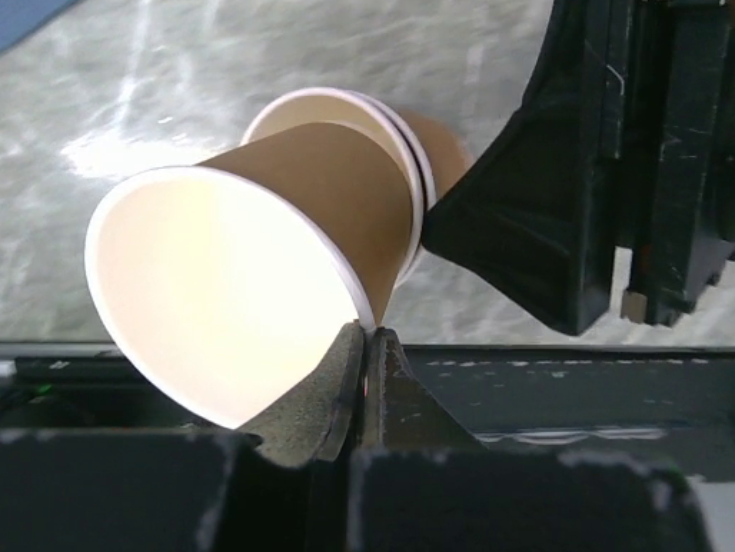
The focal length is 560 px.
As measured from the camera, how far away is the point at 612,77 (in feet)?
0.40

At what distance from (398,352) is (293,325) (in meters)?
0.07

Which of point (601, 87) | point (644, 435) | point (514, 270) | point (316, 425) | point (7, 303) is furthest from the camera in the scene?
point (644, 435)

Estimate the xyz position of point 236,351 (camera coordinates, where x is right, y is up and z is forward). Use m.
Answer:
(-0.042, -0.024, 0.184)

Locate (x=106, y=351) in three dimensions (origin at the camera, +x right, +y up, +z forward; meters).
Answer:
(-0.164, -0.047, 0.360)

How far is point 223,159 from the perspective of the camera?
0.14m

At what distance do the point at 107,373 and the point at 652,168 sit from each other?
0.34 m

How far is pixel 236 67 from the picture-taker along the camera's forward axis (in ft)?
0.97

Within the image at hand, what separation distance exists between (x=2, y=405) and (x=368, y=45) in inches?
11.82

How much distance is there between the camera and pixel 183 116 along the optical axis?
0.30 metres

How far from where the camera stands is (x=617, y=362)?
15.68 inches

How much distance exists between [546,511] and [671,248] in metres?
0.12

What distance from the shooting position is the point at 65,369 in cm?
36.0

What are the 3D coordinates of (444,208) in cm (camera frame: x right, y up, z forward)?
(2.7, 2.4, 19.6)

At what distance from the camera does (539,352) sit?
0.39m

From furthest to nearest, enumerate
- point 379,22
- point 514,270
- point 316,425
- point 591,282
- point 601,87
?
point 379,22
point 514,270
point 591,282
point 601,87
point 316,425

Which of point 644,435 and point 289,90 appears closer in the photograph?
point 289,90

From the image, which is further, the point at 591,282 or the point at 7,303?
the point at 7,303

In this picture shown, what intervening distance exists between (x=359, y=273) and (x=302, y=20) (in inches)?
7.99

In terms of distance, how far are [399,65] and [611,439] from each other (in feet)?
1.05

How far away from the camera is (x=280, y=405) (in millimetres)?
91

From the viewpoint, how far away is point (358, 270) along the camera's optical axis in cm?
13.7
